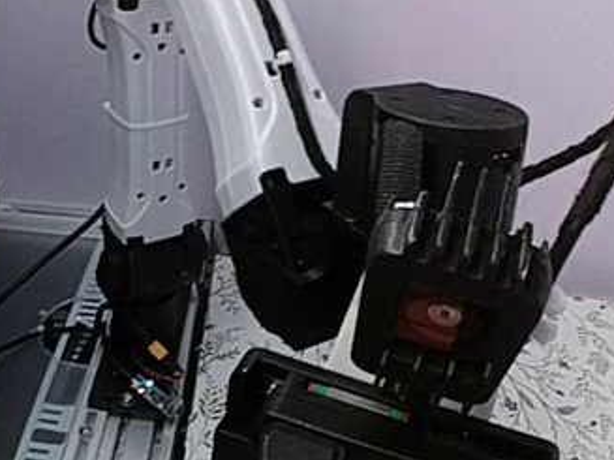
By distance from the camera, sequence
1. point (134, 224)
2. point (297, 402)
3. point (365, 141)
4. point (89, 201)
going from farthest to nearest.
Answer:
point (89, 201) → point (134, 224) → point (365, 141) → point (297, 402)

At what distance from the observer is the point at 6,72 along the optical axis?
66.2 centimetres

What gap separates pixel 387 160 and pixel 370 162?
0.039 feet

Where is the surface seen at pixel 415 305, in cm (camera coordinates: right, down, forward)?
(2.2, 1.5, 12.8)

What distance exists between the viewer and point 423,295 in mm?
124

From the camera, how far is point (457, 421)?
0.569 feet

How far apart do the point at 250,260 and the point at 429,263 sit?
18.5cm

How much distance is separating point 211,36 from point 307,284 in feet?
0.437

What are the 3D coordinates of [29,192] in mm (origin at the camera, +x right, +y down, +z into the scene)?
(-346, -51, 749)

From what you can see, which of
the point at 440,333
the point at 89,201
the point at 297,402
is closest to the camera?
the point at 440,333

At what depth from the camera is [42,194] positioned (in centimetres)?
75.2

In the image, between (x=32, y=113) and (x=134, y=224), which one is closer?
(x=134, y=224)

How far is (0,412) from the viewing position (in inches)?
19.54

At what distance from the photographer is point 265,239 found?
28.7cm

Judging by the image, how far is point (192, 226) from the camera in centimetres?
50.9

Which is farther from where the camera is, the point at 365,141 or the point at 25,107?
the point at 25,107

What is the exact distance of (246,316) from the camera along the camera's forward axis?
657 mm

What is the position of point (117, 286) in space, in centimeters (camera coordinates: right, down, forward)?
(-15.4, 4.5, 50.2)

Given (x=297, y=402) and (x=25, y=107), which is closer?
(x=297, y=402)

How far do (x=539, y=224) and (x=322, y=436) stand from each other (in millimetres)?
711

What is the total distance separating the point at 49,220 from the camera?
0.741 meters

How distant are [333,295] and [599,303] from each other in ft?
2.063

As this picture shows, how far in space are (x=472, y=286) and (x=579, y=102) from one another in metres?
0.684
